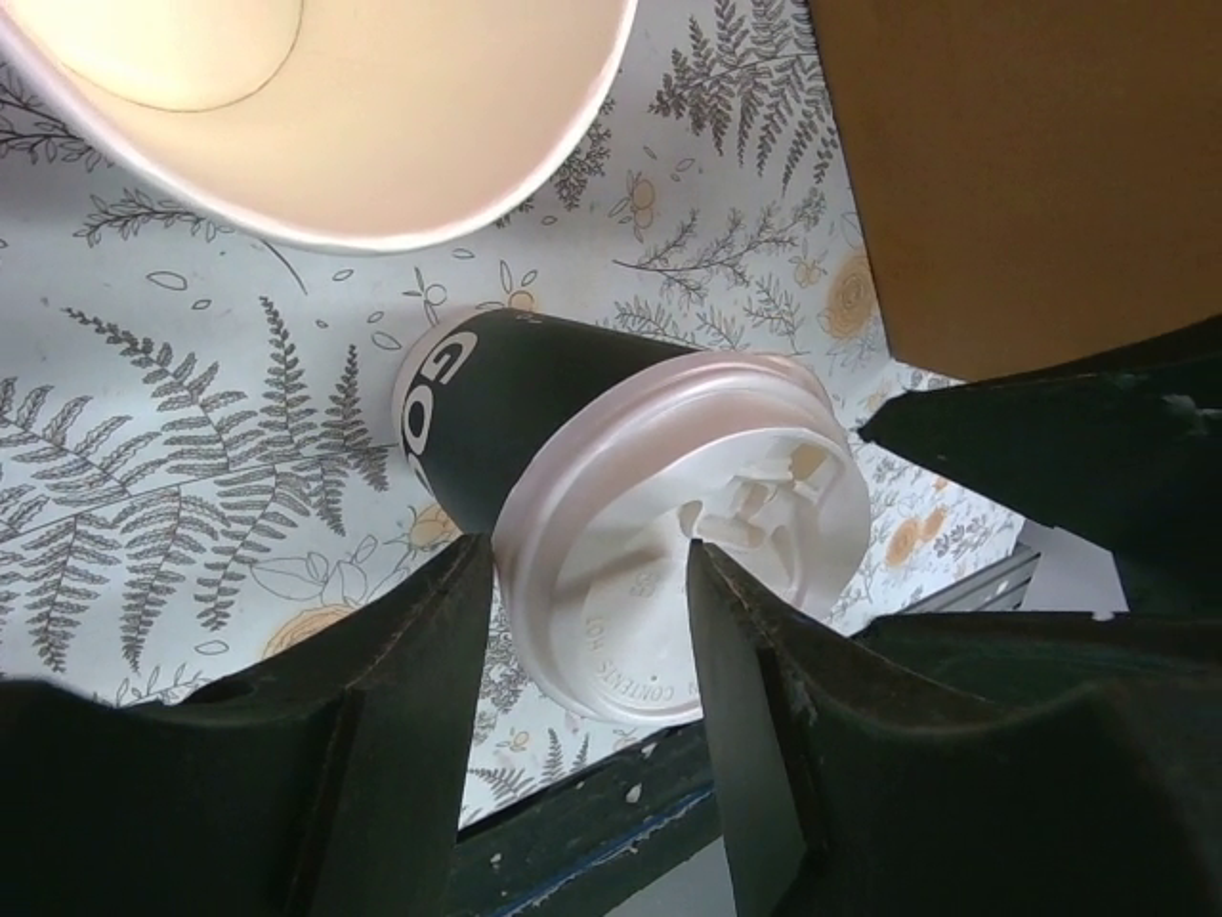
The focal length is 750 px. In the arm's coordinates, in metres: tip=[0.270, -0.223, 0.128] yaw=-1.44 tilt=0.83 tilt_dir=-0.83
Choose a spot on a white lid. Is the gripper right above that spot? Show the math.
White lid: at (715, 447)
Spot straight below the gripper: (589, 555)
Gap right in the picture: about 0.018 m
Gap up in the picture: about 0.024 m
Picture right, in the arm's axes = (cos(yaw), sin(yaw)) = (cos(-1.44), sin(-1.44)) = (0.130, -0.991)
Picture up, in the arm's axes = (-sin(yaw), cos(yaw)) = (0.991, 0.130)
Move = gap right * picture right + gap up * picture up = 0.018 * (0.130, -0.991) + 0.024 * (0.991, 0.130) = (0.026, -0.015) m
Target = tip + move = (0.270, -0.223) + (0.026, -0.015) = (0.296, -0.238) m
Length of the move = sqrt(0.026^2 + (-0.015)^2) = 0.030 m
Lined up (within 0.02 m)? 0.030 >= 0.02, so no
